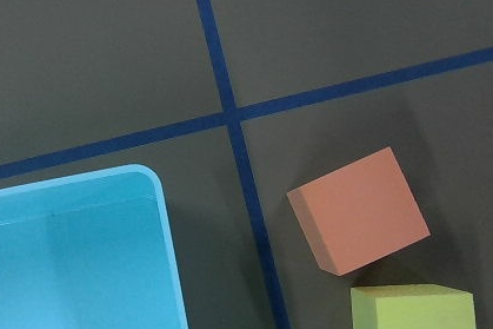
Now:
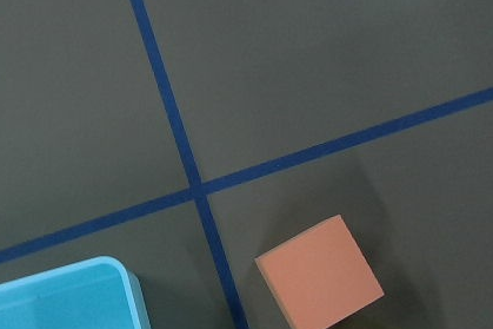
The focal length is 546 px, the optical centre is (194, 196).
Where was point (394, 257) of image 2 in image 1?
[434, 202]
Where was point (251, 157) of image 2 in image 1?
[291, 84]
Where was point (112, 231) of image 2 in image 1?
[136, 151]
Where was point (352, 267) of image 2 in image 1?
[398, 202]
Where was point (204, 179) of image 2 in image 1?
[239, 104]
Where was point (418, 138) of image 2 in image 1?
[471, 79]
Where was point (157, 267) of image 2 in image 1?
[182, 193]
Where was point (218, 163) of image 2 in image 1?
[256, 87]
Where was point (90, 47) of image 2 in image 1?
out of view
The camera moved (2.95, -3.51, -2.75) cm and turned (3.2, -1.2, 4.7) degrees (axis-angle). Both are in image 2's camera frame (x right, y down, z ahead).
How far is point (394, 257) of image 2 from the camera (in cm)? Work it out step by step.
Match in image 1: (434, 202)
Lens distortion: small
Corrected for the turn = (434, 202) rotated by (-3.2, 1.2, -4.7) degrees = (449, 212)
Shift in x = 449 − 394 = 55 px
Pixels from centre = 449 − 194 = 255 px
Depth = (focal length × move right − pixels from centre × move ahead) / shift = (546 × 2.95 − 255 × (-2.75)) / 55 = (1610.7 − (-701.25)) / 55 = 2311.95 / 55 = 42.0 cm
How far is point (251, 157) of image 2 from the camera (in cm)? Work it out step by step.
Match in image 1: (291, 84)
Lens distortion: small
Corrected for the turn = (291, 84) rotated by (-3.2, 1.2, -4.7) degrees = (294, 107)
Shift in y = 107 − 157 = -50 px
Pixels from centre = 107 − 196 = -89 px
Depth = (focal length × move down − pixels from centre × move ahead) / shift = (546 × (-3.51) − (-89) × (-2.75)) / (-50) = (-1916.46 − 244.75) / (-50) = -2161.21 / (-50) = 43.2 cm
